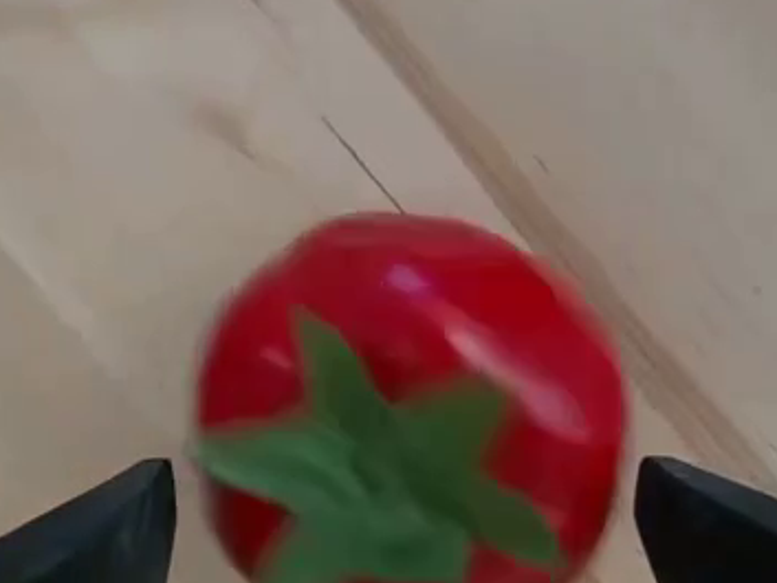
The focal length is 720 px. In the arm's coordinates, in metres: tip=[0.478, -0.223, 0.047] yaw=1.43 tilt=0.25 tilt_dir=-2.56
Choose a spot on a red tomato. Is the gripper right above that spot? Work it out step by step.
Red tomato: pixel (406, 434)
Where the gripper would land: (421, 486)
Gap right in the picture ≈ -0.001 m
Gap up in the picture ≈ 0.012 m
Picture right, in the arm's axes = (cos(yaw), sin(yaw)) = (cos(1.43), sin(1.43)) = (0.140, 0.990)
Picture up, in the arm's axes = (-sin(yaw), cos(yaw)) = (-0.990, 0.140)
Move = gap right × picture right + gap up × picture up = -0.001 × (0.140, 0.990) + 0.012 × (-0.990, 0.140) = (-0.012, 0.001) m
Target = tip + move = (0.478, -0.223) + (-0.012, 0.001) = (0.466, -0.222) m
Length of the move = √((-0.012)² + 0.001²) = 0.012 m
Lined up (within 0.02 m)? 0.012 < 0.02, so yes
